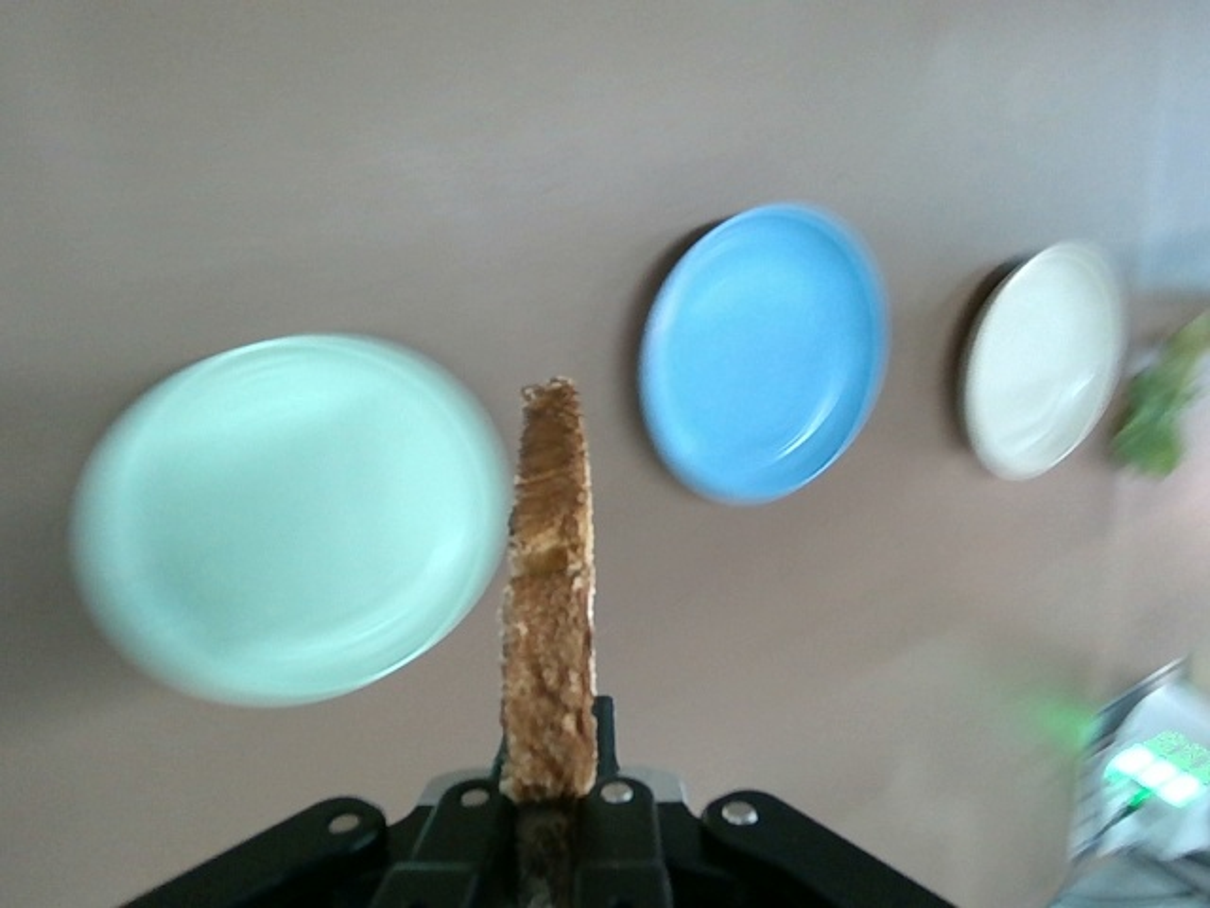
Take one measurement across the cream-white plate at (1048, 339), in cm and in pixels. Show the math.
Real size ≈ 20.9 cm
Edges: (1021, 478), (1064, 242)
Size in pixels = √((1064 − 1021)² + (478 − 242)²) = 240 px
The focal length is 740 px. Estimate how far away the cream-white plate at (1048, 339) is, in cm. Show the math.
Depth = focal length × real size / size in pixels = 740 × 20.9 / 240 = 64.4 cm
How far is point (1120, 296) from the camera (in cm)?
71.1
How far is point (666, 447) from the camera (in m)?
0.485
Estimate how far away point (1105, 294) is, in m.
0.664
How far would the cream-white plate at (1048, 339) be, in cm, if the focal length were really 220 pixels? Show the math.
Depth = focal length × real size / size in pixels = 220 × 20.9 / 240 = 19.2 cm
